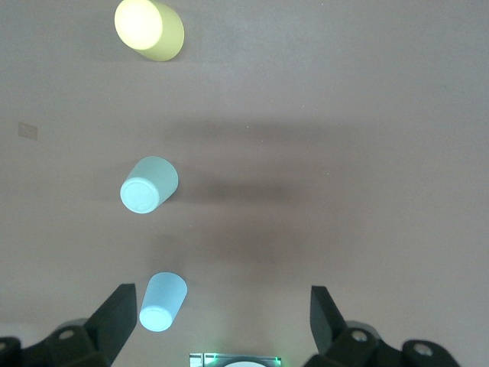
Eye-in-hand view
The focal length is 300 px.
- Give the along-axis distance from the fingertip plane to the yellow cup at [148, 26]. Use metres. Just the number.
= 0.209
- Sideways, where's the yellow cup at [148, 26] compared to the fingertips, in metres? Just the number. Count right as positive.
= -0.102
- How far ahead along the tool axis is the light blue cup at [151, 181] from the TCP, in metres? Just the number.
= 0.253
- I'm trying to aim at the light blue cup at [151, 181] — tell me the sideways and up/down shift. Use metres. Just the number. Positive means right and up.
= (-0.118, 0.035)
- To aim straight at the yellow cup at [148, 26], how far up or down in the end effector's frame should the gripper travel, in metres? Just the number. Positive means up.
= 0.223
